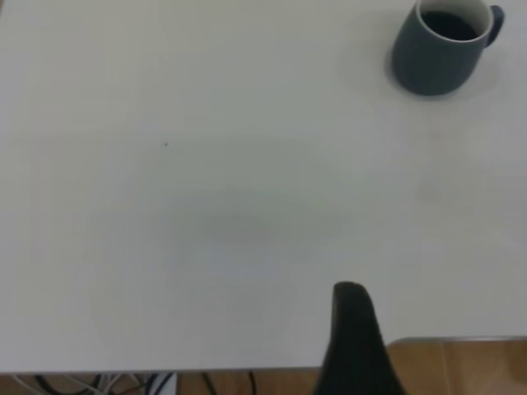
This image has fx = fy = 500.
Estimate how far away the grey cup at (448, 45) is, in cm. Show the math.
Physical span: about 8.9 cm
Edges: (404, 21), (477, 61)
Span in pixels = sqrt((477 - 404)^2 + (61 - 21)^2) = 83 px
Depth = focal length * physical span / span in pixels = 500 * 8.9 / 83 = 53.6 cm
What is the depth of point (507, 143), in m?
0.573
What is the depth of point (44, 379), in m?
1.612
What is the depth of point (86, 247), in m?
0.506
